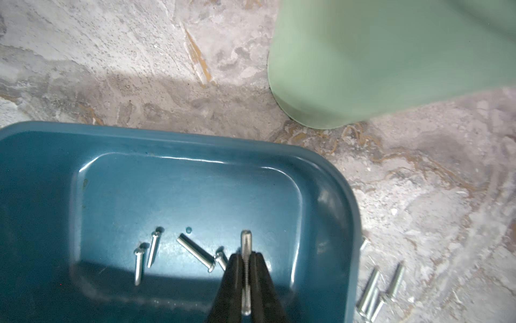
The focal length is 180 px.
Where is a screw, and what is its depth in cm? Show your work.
Position in the image: (190, 246)
Edge pixels: (180, 234), (214, 267)
Span in pixels = √((214 − 180)² + (267 − 234)²) = 47 px
Real span ≈ 4.4 cm
Distance from the camera = focal length × real span / span in pixels = 180 × 4.4 / 47 = 16.9 cm
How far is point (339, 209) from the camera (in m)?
0.125
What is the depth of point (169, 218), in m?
0.174
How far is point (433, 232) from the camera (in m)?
0.178
